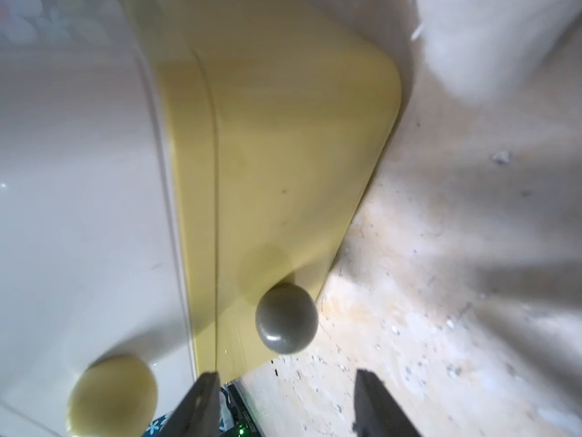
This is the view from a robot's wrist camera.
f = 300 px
the yellow knob at pixel column 114, row 404 depth:
10 centimetres
the yellow bottom drawer at pixel column 277, row 166 depth:
8 centimetres
the grey knob at pixel column 286, row 318 depth:
12 centimetres
